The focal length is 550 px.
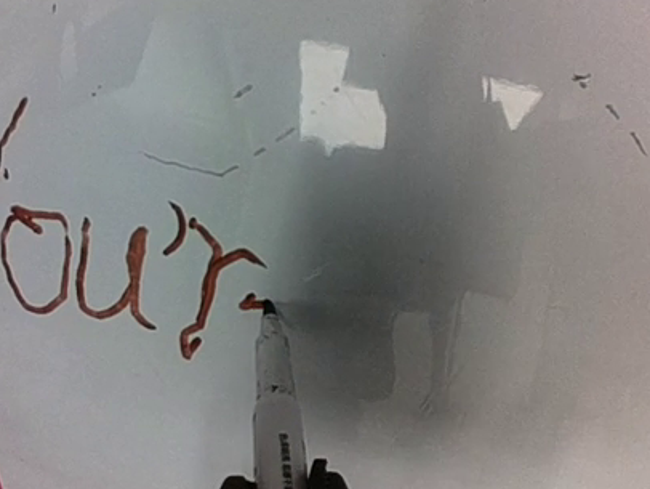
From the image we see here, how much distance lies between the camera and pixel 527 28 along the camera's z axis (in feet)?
0.357

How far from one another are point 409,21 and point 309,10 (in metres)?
0.022

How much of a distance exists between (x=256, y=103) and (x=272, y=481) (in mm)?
84

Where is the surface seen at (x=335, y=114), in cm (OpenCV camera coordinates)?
(0.3, -3.0, 12.4)

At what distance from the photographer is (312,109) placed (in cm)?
12.5

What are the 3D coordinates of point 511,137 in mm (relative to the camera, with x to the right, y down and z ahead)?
(42, -24, 118)

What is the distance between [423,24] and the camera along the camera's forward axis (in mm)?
113

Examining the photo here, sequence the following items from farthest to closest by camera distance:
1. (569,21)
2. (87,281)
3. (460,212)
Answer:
(87,281), (460,212), (569,21)

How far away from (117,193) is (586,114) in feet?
0.395

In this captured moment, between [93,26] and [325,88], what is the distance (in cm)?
6.4

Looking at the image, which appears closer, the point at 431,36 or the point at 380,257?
the point at 431,36

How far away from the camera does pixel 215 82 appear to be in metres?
0.126

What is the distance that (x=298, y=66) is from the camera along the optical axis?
121mm

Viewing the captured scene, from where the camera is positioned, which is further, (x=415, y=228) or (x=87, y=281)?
(x=87, y=281)

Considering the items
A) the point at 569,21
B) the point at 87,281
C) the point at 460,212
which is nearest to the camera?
the point at 569,21

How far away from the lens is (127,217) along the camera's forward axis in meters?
0.144

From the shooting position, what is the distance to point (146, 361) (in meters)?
0.161

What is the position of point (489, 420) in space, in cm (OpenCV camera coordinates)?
(4.6, 4.9, 14.5)

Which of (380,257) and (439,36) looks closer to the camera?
(439,36)

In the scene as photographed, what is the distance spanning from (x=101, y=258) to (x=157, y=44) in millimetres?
64

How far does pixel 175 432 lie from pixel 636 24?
17.4 cm

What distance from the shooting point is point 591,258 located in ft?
0.407

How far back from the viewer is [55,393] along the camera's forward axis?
17.6cm
